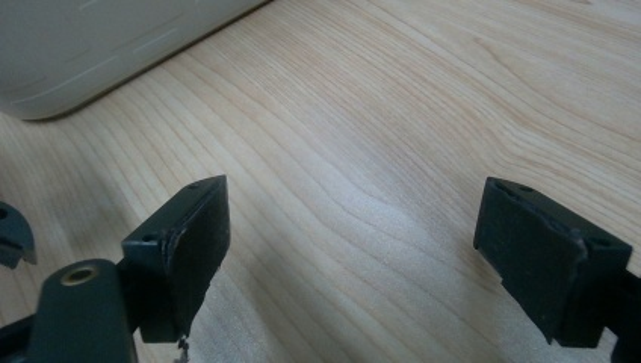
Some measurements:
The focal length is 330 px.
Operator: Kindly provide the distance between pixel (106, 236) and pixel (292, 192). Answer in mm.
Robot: Approx. 71 millimeters
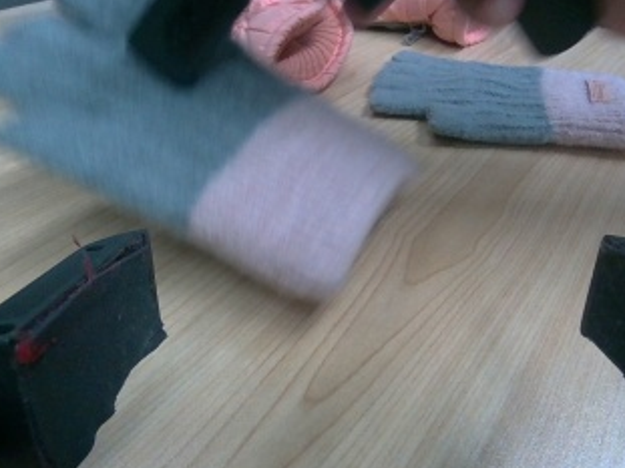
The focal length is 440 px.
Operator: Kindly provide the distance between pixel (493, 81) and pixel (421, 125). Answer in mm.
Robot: Approx. 61 millimeters
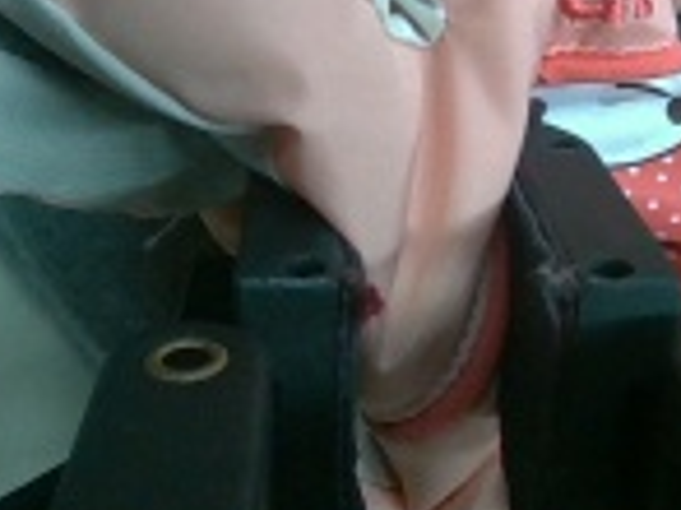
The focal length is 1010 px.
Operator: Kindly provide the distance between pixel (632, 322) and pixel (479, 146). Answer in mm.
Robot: Approx. 18 millimeters
